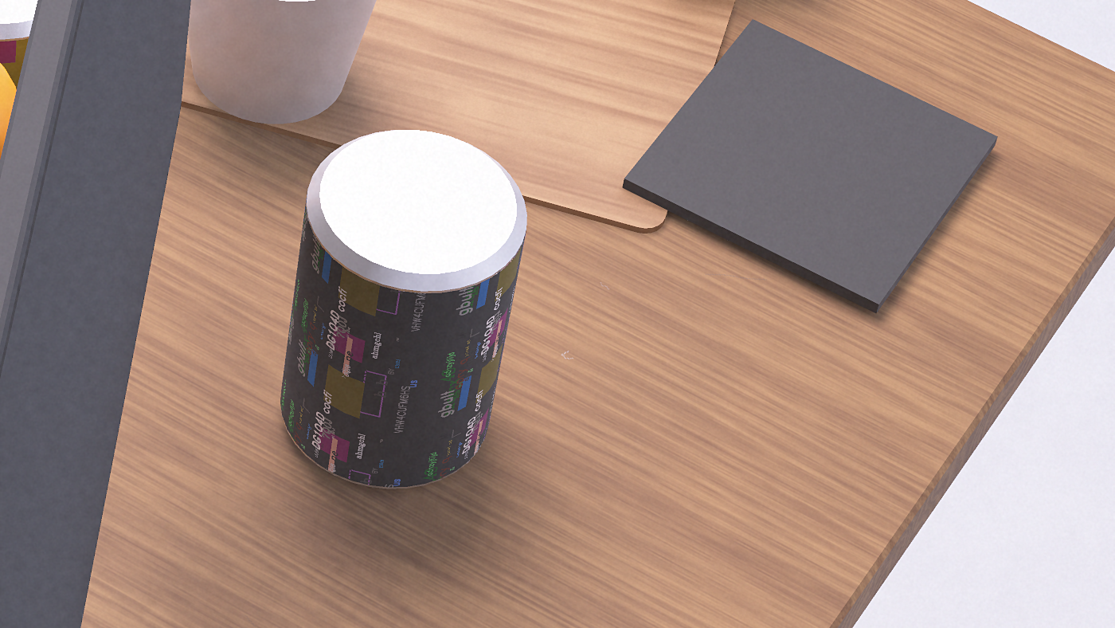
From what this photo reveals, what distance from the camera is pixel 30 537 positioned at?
2.895 ft

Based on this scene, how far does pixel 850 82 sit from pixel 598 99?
10.0 cm

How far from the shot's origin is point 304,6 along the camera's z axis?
4.579 ft

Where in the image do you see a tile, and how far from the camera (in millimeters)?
(811,165), 1473 millimeters

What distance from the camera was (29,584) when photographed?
0.899 m

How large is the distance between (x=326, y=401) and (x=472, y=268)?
0.082m

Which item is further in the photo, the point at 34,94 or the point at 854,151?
the point at 854,151

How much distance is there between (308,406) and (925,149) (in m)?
0.291

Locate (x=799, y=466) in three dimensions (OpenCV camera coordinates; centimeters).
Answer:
(8.6, 5.4, 138.1)

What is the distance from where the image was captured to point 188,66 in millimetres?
1470

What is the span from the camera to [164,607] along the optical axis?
130.0cm

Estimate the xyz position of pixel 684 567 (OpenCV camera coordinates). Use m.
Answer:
(0.044, 0.088, 1.343)

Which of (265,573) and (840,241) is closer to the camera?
(265,573)

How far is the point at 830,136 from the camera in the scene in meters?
1.485

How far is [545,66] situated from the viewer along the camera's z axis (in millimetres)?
1497

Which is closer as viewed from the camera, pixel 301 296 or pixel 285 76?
pixel 301 296

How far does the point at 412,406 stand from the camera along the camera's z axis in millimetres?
1312

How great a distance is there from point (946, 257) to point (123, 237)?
0.473 meters
